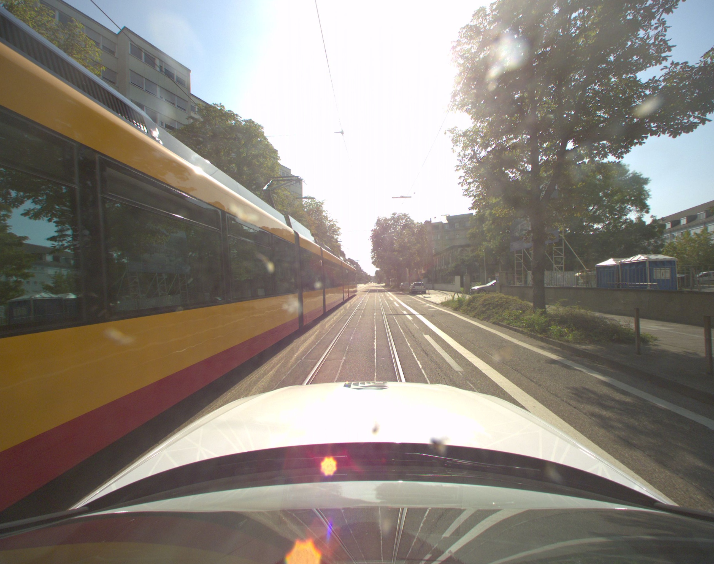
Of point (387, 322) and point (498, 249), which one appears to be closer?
point (387, 322)

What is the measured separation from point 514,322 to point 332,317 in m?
6.80

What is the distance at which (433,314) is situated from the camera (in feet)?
39.4

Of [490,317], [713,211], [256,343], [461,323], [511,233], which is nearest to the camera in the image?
[256,343]

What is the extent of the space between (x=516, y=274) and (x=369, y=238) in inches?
1577

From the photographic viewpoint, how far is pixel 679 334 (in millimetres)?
6745

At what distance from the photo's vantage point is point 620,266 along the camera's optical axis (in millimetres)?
11427

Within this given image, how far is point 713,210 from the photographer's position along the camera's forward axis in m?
26.2

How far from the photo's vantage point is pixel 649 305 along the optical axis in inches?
358

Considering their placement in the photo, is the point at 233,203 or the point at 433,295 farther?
the point at 433,295

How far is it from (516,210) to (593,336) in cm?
439

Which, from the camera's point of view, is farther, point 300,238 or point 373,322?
point 373,322

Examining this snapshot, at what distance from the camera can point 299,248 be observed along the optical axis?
25.7ft

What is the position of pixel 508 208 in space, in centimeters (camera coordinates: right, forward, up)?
(508, 925, 244)

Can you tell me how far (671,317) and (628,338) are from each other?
423 centimetres

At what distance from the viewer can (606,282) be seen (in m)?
12.0

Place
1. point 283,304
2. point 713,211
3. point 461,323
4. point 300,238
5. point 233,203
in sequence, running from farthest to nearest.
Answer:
point 713,211, point 461,323, point 300,238, point 283,304, point 233,203

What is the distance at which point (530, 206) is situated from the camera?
8258 millimetres

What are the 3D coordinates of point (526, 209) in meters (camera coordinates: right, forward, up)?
(5.34, 8.66, 2.27)

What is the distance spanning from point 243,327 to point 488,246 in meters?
35.9

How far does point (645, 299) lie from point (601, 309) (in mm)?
1911

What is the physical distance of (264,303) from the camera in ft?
16.4

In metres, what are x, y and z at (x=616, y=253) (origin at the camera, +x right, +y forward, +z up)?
(23.48, 24.66, 2.47)
